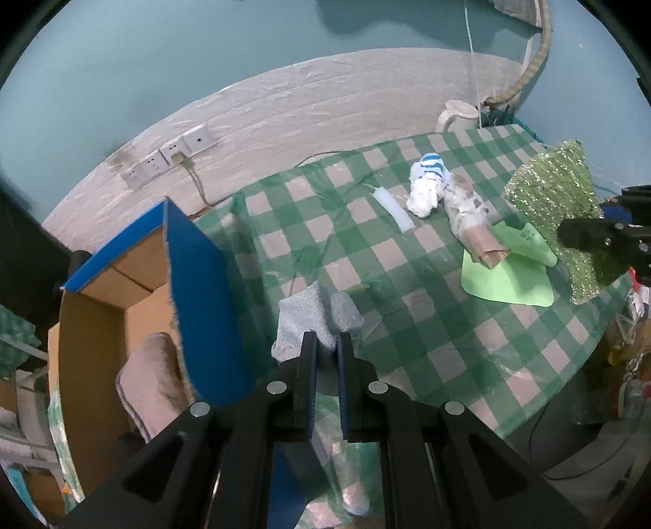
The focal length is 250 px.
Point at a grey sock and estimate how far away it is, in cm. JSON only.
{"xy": [317, 318], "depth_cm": 12.3}
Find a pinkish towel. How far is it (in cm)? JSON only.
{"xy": [151, 379], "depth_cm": 19.6}
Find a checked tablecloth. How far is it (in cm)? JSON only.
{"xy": [366, 252], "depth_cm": 27.6}
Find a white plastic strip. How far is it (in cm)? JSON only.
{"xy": [393, 208], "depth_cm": 28.7}
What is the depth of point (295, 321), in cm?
13.2
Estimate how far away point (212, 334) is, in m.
0.18
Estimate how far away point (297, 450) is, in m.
0.18
